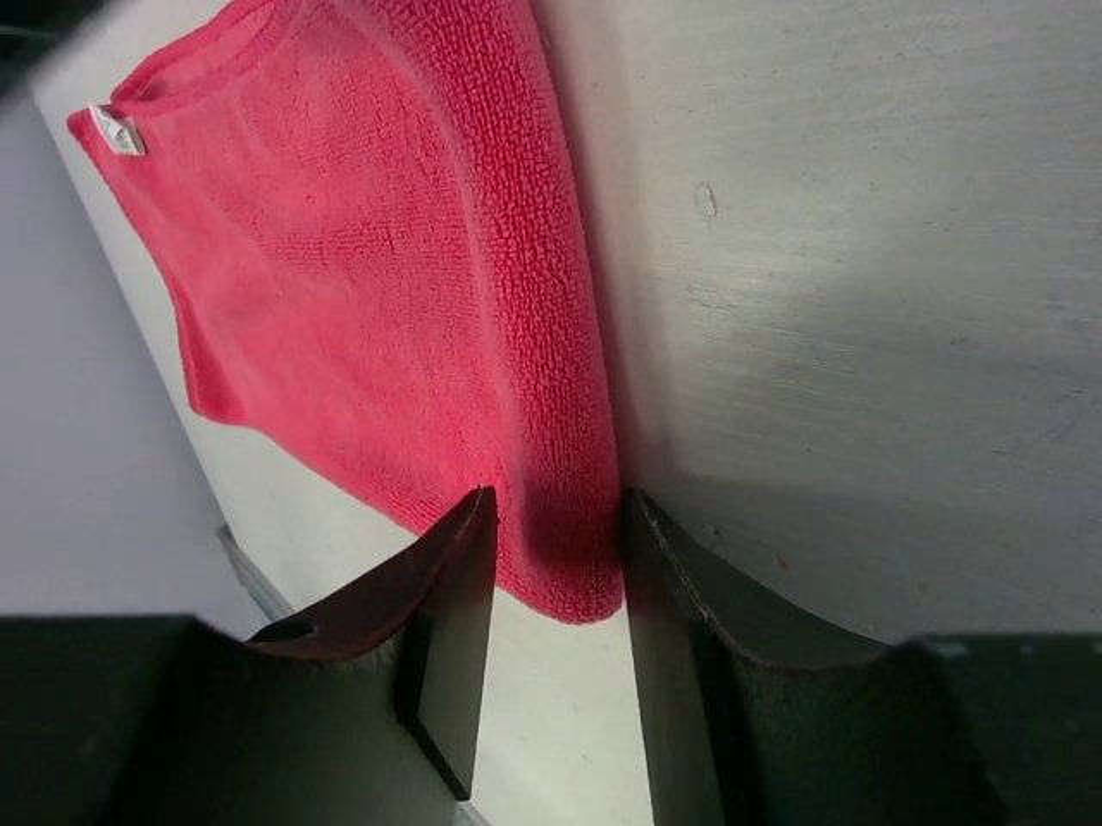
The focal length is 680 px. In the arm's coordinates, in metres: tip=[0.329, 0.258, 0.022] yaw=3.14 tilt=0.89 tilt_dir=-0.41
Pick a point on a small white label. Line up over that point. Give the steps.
Small white label: pixel (121, 133)
Going straight down, the gripper lands at: (558, 505)
Offset right in the image ≈ -0.239 m
Offset up in the image ≈ 0.052 m
Image right, in the arm's axes = (cos(yaw), sin(yaw)) = (cos(3.14), sin(3.14)) = (-1.000, 0.002)
Image up, in the arm's axes = (-sin(yaw), cos(yaw)) = (-0.002, -1.000)
Move = offset right * image right + offset up * image up = -0.239 * (-1.000, 0.002) + 0.052 * (-0.002, -1.000) = (0.239, -0.052) m
New position = tip + move = (0.329, 0.258) + (0.239, -0.052) = (0.568, 0.206) m
Distance to move = sqrt(0.239^2 + (-0.052)^2) = 0.245 m
Lined up before the move (within 0.02 m)? 0.245 >= 0.02, so no
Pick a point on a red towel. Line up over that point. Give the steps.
Red towel: pixel (350, 202)
Going straight down, the gripper lands at: (558, 505)
Offset right in the image ≈ -0.076 m
Offset up in the image ≈ 0.052 m
Image right, in the arm's axes = (cos(yaw), sin(yaw)) = (cos(3.14), sin(3.14)) = (-1.000, 0.002)
Image up, in the arm's axes = (-sin(yaw), cos(yaw)) = (-0.002, -1.000)
Move = offset right * image right + offset up * image up = -0.076 * (-1.000, 0.002) + 0.052 * (-0.002, -1.000) = (0.076, -0.052) m
New position = tip + move = (0.329, 0.258) + (0.076, -0.052) = (0.405, 0.206) m
Distance to move = sqrt(0.076^2 + (-0.052)^2) = 0.092 m
Lined up before the move (within 0.02 m)? 0.092 >= 0.02, so no
